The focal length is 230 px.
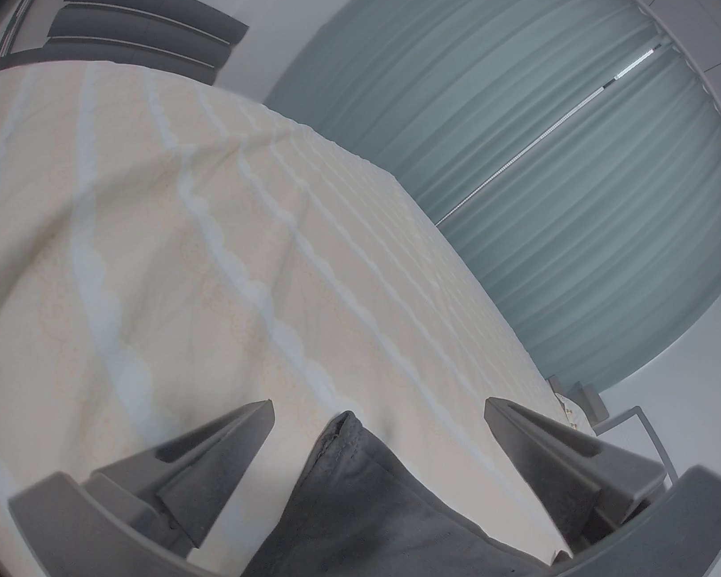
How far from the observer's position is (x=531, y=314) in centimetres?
116.6

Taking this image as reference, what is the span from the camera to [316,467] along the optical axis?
91 mm

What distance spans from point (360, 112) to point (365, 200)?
51.31 inches

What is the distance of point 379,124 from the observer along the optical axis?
4.087 feet

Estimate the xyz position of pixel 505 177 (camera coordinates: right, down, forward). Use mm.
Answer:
(776, -611, 1034)

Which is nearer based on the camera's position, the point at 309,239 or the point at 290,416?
the point at 290,416

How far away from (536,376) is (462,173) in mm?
1082

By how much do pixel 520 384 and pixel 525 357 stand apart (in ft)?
1.355

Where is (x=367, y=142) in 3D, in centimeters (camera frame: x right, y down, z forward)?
(3.4, -92.0, 130.6)

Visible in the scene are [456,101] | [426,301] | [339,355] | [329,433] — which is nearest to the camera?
[329,433]

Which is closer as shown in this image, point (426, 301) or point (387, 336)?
point (387, 336)

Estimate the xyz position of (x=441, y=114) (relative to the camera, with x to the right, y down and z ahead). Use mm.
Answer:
(448, -1001, 1081)

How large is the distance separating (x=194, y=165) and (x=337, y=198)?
0.658 ft

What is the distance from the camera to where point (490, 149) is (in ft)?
3.372

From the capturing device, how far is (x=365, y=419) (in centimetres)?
13.0

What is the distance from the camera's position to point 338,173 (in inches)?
15.94

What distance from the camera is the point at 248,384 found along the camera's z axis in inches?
3.86

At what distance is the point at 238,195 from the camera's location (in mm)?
171

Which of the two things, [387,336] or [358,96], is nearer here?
[387,336]

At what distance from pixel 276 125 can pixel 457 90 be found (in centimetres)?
128.5

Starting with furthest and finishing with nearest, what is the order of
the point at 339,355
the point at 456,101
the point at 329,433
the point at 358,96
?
the point at 358,96 → the point at 456,101 → the point at 339,355 → the point at 329,433

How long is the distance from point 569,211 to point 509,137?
1.727 ft

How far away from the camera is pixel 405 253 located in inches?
15.42
